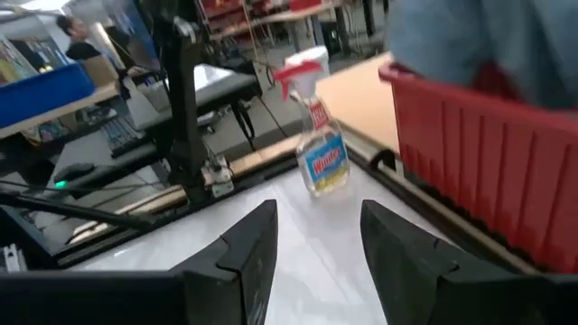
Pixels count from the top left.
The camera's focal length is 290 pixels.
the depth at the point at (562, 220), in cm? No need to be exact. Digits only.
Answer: 29
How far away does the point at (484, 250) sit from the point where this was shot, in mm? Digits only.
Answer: 400
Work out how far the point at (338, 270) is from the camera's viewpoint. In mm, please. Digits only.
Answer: 461
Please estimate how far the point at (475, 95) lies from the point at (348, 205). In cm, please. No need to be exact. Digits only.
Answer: 32
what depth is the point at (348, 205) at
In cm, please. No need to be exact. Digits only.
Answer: 58
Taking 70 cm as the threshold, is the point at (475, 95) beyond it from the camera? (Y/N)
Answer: N
